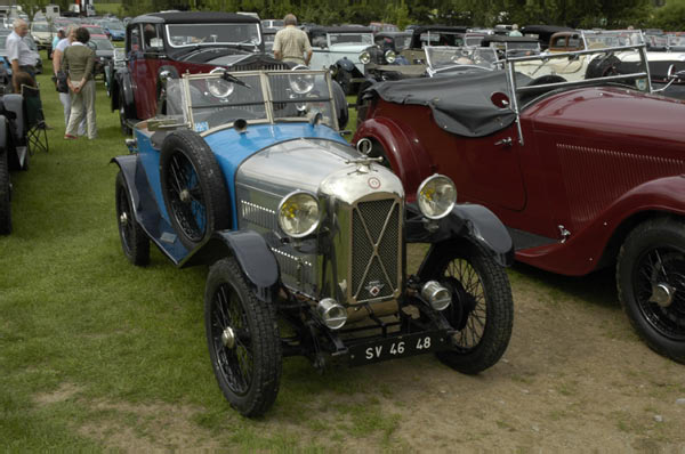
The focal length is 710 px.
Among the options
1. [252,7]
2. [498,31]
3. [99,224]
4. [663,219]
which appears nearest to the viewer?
[663,219]

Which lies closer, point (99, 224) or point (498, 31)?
point (99, 224)

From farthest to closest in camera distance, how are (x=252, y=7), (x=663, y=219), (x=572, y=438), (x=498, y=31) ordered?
1. (x=252, y=7)
2. (x=498, y=31)
3. (x=663, y=219)
4. (x=572, y=438)

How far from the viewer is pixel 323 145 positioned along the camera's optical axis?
4.29 metres

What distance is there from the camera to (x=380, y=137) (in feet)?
21.7

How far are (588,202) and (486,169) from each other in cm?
99

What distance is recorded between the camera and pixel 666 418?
347cm

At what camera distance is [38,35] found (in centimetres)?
3406

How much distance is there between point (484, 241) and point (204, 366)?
170 centimetres

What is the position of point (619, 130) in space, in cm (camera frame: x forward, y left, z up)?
(466, -183, 64)

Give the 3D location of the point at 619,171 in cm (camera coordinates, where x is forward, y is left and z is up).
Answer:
(469, -184, 37)

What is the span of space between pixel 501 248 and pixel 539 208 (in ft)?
5.66

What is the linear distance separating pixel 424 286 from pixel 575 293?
1.95 metres

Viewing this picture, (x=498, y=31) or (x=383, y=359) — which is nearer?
(x=383, y=359)

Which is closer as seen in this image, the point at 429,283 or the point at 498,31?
the point at 429,283

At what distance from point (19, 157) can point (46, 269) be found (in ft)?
10.4

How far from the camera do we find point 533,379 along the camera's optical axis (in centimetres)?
390

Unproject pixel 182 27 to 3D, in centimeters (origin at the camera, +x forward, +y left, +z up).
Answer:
(1068, 243, 302)

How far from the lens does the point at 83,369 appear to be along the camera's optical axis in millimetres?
3920

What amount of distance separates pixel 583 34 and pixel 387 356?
10074 mm

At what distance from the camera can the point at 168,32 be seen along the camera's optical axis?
10.6m

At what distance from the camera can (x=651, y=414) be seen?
3.52m

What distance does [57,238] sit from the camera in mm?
6309
